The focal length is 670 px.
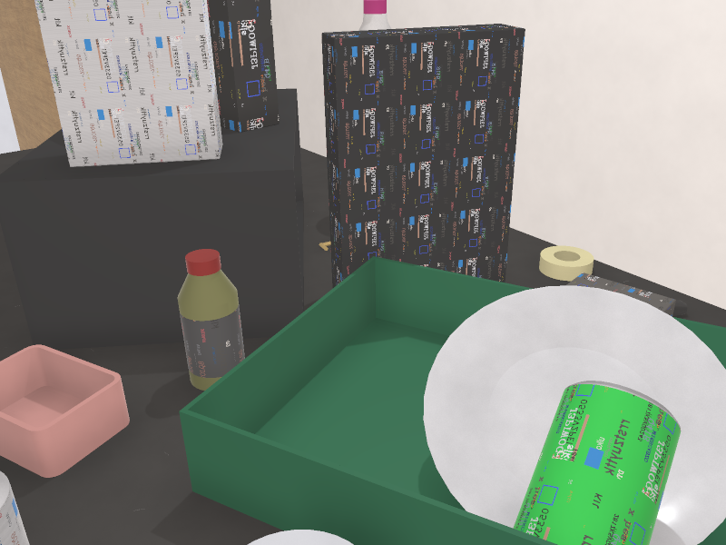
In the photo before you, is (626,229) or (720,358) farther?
(626,229)

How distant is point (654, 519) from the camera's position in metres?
0.39

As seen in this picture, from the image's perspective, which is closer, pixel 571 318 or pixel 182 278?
pixel 571 318

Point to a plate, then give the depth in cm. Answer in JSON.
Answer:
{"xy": [526, 379], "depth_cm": 53.8}

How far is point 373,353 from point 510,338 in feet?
0.55

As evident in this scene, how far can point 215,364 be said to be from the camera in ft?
2.03

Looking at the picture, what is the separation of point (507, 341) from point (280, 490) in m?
0.22

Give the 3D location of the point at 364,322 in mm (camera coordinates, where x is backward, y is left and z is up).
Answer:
(-720, -1, -53)

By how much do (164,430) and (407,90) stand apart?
394mm

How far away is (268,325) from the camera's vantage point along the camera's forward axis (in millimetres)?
711

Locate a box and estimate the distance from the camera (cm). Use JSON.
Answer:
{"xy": [422, 145], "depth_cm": 70.1}

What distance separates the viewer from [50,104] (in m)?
2.10

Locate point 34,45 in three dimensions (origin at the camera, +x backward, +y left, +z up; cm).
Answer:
(-205.3, 99.9, 69.0)

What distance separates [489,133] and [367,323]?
0.24m

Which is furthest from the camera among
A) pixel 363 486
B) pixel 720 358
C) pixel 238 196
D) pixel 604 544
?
pixel 238 196

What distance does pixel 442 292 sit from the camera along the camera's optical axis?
0.69 meters

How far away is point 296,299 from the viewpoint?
70.1cm

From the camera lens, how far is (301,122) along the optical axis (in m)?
1.68

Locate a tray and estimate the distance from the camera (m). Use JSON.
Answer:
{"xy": [48, 395], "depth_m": 0.625}

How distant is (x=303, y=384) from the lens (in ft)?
2.06
